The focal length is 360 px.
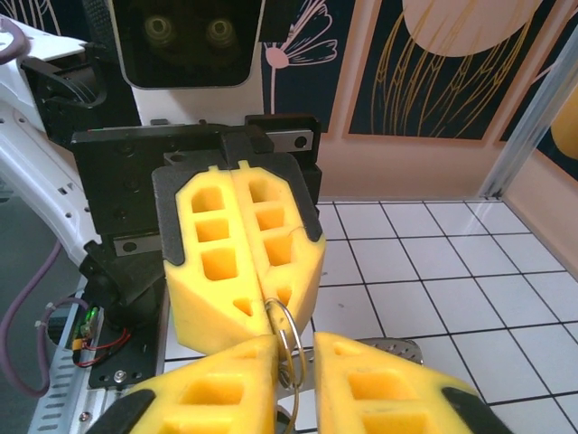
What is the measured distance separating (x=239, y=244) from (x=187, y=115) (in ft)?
0.236

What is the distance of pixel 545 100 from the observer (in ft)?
2.323

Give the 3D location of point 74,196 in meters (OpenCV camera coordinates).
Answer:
(-0.224, -0.025, 0.370)

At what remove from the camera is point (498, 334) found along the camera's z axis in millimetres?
531

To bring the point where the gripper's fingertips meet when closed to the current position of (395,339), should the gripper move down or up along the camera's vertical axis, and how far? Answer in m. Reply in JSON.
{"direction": "down", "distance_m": 0.129}

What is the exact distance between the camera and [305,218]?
11.9cm

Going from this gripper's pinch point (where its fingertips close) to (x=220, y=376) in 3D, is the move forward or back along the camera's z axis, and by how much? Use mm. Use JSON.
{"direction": "back", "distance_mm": 23}

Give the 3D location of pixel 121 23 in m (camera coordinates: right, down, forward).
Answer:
(-0.050, -0.058, 0.105)

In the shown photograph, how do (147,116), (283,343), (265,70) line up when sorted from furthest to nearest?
(265,70) > (147,116) > (283,343)

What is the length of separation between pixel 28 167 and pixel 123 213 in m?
0.290

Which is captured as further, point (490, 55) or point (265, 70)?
point (490, 55)

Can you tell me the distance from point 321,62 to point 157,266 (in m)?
0.434

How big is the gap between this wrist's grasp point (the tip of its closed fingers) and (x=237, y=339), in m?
0.017

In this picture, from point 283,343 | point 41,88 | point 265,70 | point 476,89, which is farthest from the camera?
point 476,89

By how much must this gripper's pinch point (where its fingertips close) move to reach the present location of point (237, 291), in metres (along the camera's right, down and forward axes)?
(-0.016, -0.015, 0.006)

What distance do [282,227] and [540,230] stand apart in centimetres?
84.4

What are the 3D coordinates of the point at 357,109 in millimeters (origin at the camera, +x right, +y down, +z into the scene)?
(131, -212, 680)

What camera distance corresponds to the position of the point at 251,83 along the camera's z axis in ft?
0.481

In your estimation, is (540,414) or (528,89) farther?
(528,89)

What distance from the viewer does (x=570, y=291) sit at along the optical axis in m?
0.615

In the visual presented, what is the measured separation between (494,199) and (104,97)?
0.824 m

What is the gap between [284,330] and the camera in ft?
0.317

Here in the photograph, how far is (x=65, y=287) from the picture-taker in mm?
501

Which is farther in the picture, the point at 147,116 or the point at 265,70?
the point at 265,70

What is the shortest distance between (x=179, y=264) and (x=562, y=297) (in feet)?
2.356

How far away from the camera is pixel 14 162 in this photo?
35.2 centimetres

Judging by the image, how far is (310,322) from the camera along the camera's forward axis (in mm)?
508
